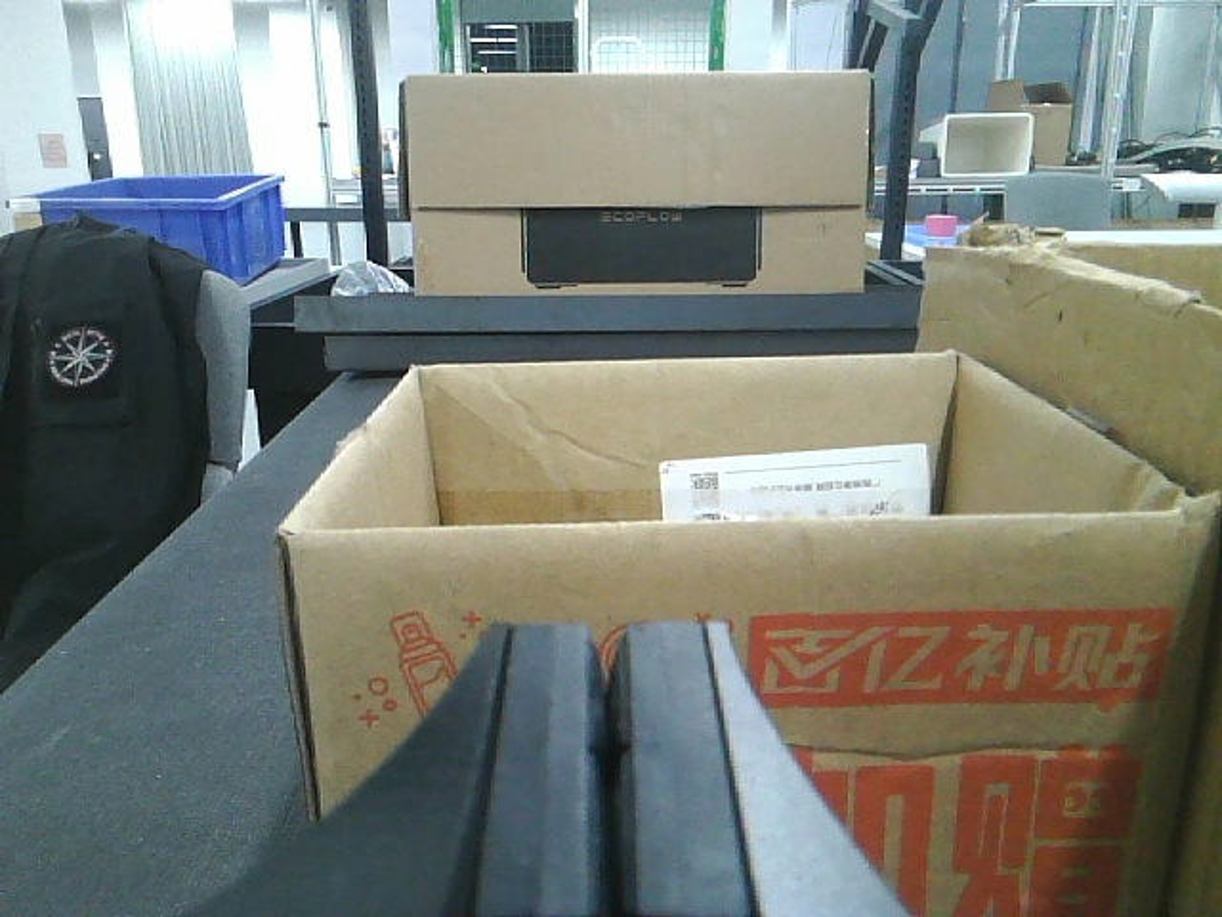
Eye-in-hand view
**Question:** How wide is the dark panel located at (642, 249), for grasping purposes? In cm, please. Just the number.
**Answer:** 7.3

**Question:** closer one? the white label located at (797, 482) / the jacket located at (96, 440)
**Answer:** white label

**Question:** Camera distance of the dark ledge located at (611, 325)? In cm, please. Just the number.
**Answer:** 95.0

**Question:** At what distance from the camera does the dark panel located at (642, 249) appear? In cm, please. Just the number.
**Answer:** 96.3

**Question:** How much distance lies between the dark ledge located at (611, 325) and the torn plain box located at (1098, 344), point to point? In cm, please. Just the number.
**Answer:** 68.1

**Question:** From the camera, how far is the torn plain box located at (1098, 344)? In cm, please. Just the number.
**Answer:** 28.6

